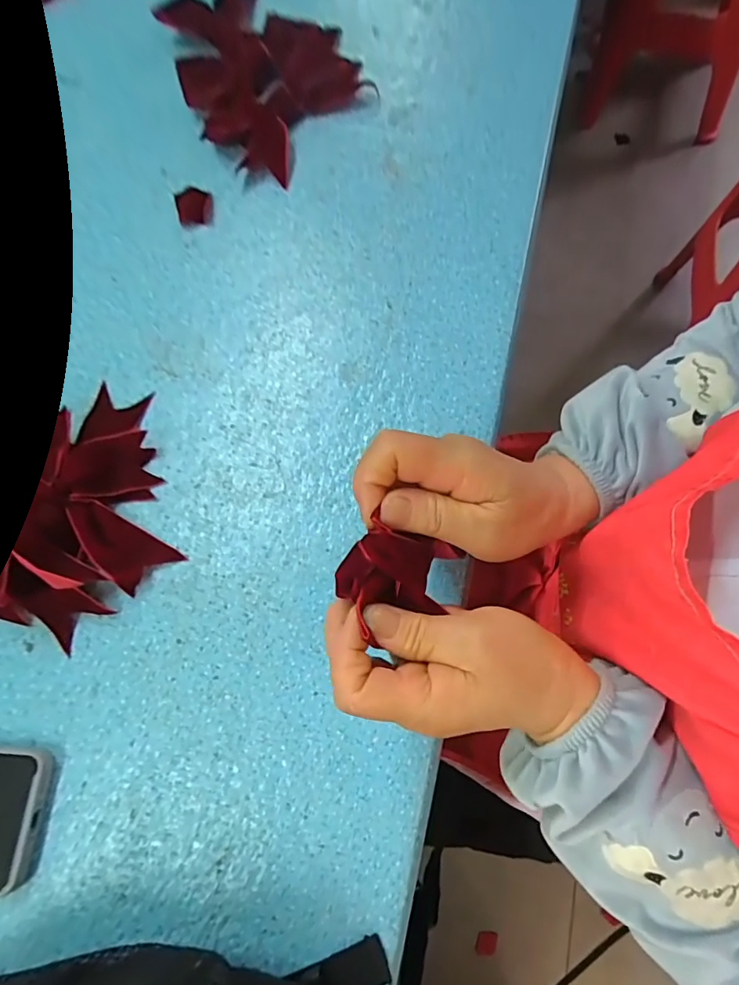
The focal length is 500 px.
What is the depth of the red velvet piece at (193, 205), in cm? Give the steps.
Edge pixels: (193, 187), (193, 227)
Actual size ≈ 3.2 cm
Size in the image = 227 − 187 = 40 px
Distance = focal length × actual size ÷ size in the image = 500 × 3.2 ÷ 40 = 40.0 cm
